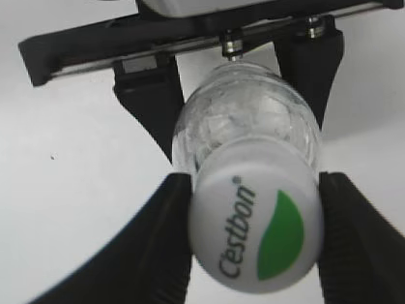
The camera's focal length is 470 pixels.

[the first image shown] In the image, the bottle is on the right.
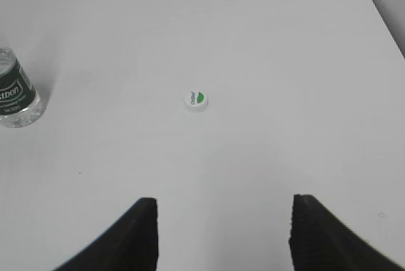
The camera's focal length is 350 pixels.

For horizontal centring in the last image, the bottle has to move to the right.
